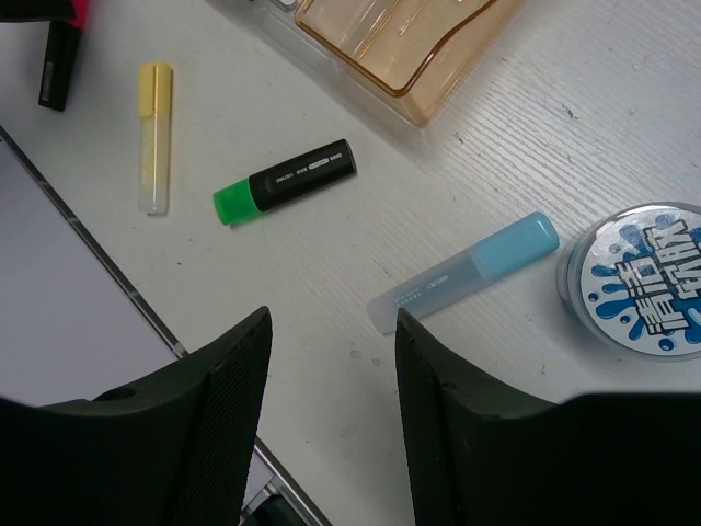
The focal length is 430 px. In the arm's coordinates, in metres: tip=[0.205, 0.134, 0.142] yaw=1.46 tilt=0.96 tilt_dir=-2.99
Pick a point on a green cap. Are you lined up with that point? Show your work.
Green cap: pixel (234, 203)
Spot straight below the gripper: (408, 301)
Gap right in the picture: about -0.123 m
Gap up in the picture: about 0.066 m
Picture right, in the arm's axes = (cos(yaw), sin(yaw)) = (cos(1.46), sin(1.46)) = (0.111, 0.994)
Picture up, in the arm's axes = (-sin(yaw), cos(yaw)) = (-0.994, 0.111)
Move = gap right * picture right + gap up * picture up = -0.123 * (0.111, 0.994) + 0.066 * (-0.994, 0.111) = (-0.079, -0.115) m
Target = tip + move = (0.205, 0.134) + (-0.079, -0.115) = (0.126, 0.019) m
Length of the move = sqrt((-0.079)^2 + (-0.115)^2) = 0.140 m
Lined up (within 0.02 m)? 0.140 >= 0.02, so no
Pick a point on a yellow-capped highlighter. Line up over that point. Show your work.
Yellow-capped highlighter: pixel (157, 73)
Spot straight below the gripper: (408, 301)
Gap right in the picture: about -0.196 m
Gap up in the picture: about 0.171 m
Picture right, in the arm's axes = (cos(yaw), sin(yaw)) = (cos(1.46), sin(1.46)) = (0.111, 0.994)
Picture up, in the arm's axes = (-sin(yaw), cos(yaw)) = (-0.994, 0.111)
Move = gap right * picture right + gap up * picture up = -0.196 * (0.111, 0.994) + 0.171 * (-0.994, 0.111) = (-0.192, -0.176) m
Target = tip + move = (0.205, 0.134) + (-0.192, -0.176) = (0.013, -0.042) m
Length of the move = sqrt((-0.192)^2 + (-0.176)^2) = 0.260 m
Lined up to begin with (within 0.02 m)? 0.260 >= 0.02, so no
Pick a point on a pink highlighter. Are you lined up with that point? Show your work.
Pink highlighter: pixel (64, 33)
Spot straight below the gripper: (408, 301)
Gap right in the picture: about -0.298 m
Gap up in the picture: about 0.221 m
Picture right, in the arm's axes = (cos(yaw), sin(yaw)) = (cos(1.46), sin(1.46)) = (0.111, 0.994)
Picture up, in the arm's axes = (-sin(yaw), cos(yaw)) = (-0.994, 0.111)
Move = gap right * picture right + gap up * picture up = -0.298 * (0.111, 0.994) + 0.221 * (-0.994, 0.111) = (-0.253, -0.272) m
Target = tip + move = (0.205, 0.134) + (-0.253, -0.272) = (-0.048, -0.138) m
Length of the move = sqrt((-0.253)^2 + (-0.272)^2) = 0.371 m
Lined up (within 0.02 m)? 0.371 >= 0.02, so no
